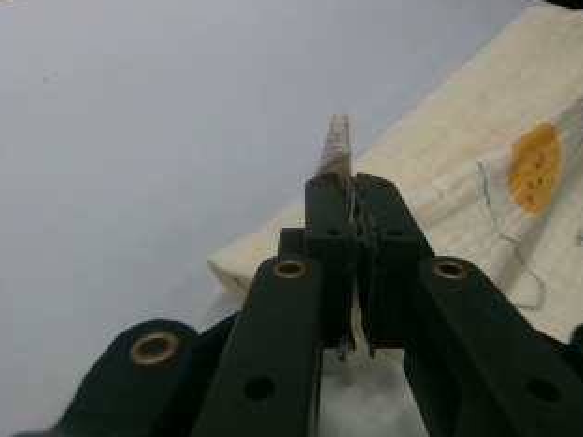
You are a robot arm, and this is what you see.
Q: For this image, is the camera closer to the surface at (x=114, y=288) or not, when compared with the surface at (x=221, y=49)?
A: Yes.
Q: For this image, is the camera closer to the surface at (x=464, y=21) or not, when compared with the surface at (x=101, y=165)?
A: No.
Q: For this image, is the camera closer to the surface at (x=38, y=394) or not, when compared with the surface at (x=94, y=32)?
A: Yes.
Q: Find the depth of the surface at (x=56, y=346).
A: Roughly 15.7 cm.
Q: Next, the distance between the surface at (x=38, y=394) and the surface at (x=221, y=49).
A: Roughly 23.3 cm.
Q: The surface at (x=114, y=288) and the surface at (x=56, y=346): distance?
A: Roughly 2.8 cm.
Q: What is the direct line distance between the surface at (x=94, y=32) and the surface at (x=464, y=21)?
A: Roughly 28.3 cm.
